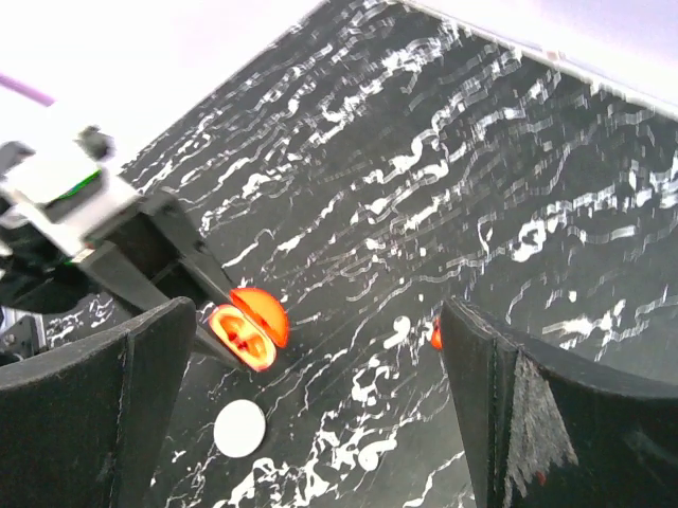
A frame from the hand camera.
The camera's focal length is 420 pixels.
The span of the white round puck from edge to edge is 2.0 inches.
The depth of the white round puck is 15.1 inches.
